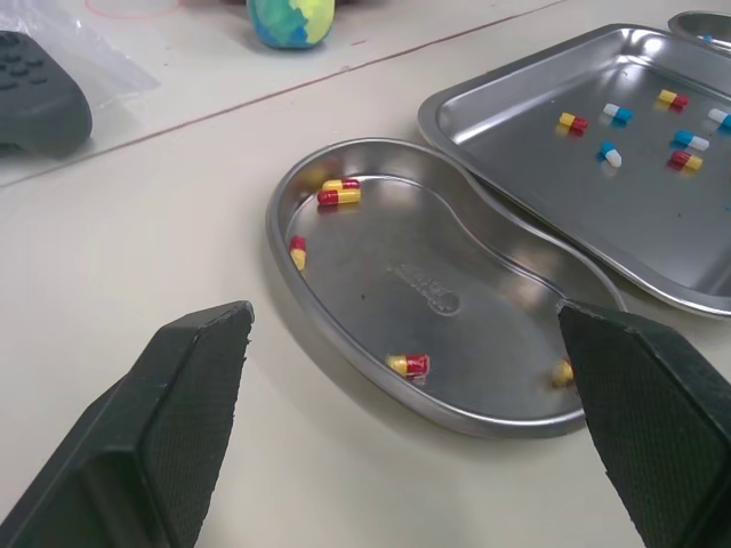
What's the distance from my viewpoint to the point at (80, 199)? Measure in m.
Answer:
0.225 m
I'd like to know which is nearer the camera: the point at (343, 317) or the point at (603, 88).
Answer:
the point at (343, 317)
From this vantage point, how far off is the point at (693, 153)? Measure in m.
Answer:
0.305 m
Of the point at (641, 425) and the point at (163, 102), which lies nearer to the camera?
Answer:
the point at (641, 425)
